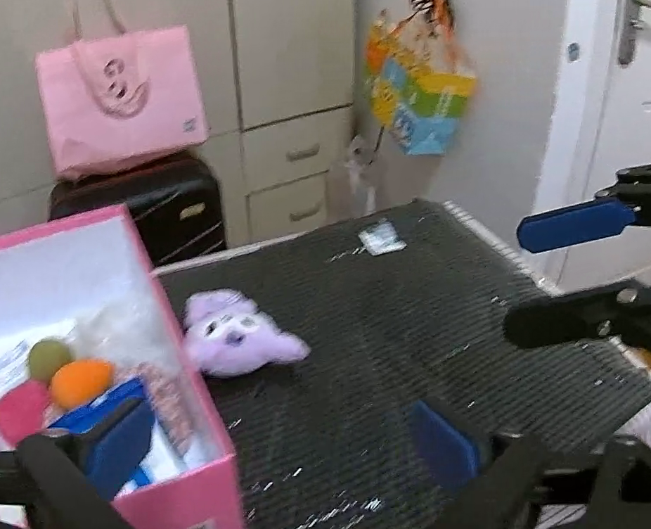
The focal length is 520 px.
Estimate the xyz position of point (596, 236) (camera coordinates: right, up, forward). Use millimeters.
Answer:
(126, 14, 221)

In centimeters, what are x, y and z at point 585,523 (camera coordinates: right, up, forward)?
(3.9, -3.7, 6.3)

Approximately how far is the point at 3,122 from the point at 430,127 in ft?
2.97

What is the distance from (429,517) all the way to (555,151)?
0.80m

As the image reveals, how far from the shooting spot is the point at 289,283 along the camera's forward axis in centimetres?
54.1

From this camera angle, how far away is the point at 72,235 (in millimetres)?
430

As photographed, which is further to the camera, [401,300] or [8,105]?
[8,105]

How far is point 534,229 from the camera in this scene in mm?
233

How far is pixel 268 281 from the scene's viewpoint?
1.784ft

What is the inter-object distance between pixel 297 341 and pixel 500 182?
758 mm

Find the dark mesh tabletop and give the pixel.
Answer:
[413,326]

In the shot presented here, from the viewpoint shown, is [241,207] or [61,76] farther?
[241,207]

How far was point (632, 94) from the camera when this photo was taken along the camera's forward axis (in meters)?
0.92

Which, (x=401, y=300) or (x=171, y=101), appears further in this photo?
(x=171, y=101)

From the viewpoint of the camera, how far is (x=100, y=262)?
45.7cm

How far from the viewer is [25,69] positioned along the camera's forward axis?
35.78 inches

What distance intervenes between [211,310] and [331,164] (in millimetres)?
1120

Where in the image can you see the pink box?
(202, 432)

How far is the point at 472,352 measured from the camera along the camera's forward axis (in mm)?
466
